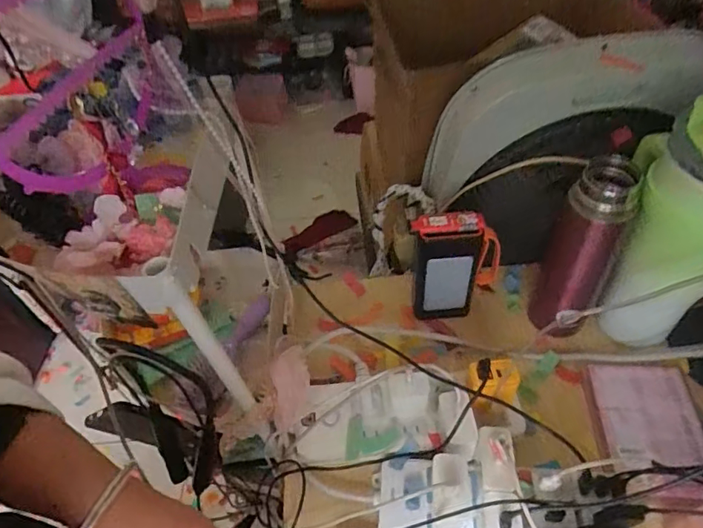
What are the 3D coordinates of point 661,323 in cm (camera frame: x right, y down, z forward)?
(34.1, 6.6, 55.5)

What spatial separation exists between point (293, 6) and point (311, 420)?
1.964 m

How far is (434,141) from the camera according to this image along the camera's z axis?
62.8 centimetres

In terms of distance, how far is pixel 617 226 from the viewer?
1.559ft

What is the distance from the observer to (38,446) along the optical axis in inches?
11.56

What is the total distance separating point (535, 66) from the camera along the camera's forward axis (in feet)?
1.736

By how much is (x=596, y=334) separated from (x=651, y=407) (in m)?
0.094

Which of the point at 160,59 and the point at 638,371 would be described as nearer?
the point at 160,59

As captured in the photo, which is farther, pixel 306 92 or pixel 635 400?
pixel 306 92

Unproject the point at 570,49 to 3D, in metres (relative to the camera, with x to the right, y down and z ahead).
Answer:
(0.232, -0.228, 0.535)

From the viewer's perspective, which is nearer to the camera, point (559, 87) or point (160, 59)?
point (160, 59)

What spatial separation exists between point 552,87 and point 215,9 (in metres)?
2.132

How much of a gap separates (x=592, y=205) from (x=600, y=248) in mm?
56

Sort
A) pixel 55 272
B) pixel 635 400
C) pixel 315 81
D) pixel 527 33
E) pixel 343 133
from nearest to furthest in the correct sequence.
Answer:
pixel 55 272 < pixel 635 400 < pixel 527 33 < pixel 343 133 < pixel 315 81

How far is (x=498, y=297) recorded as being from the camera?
714 millimetres

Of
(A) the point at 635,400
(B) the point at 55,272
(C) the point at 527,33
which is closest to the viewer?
(B) the point at 55,272

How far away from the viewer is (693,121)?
445 mm

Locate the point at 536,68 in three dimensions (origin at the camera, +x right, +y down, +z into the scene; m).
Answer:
(0.194, -0.205, 0.528)

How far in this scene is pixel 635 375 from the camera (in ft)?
1.809

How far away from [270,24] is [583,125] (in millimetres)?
1875

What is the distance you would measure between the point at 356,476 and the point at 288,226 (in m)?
1.377

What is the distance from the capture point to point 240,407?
19.36 inches

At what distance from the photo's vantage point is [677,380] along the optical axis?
54.6cm
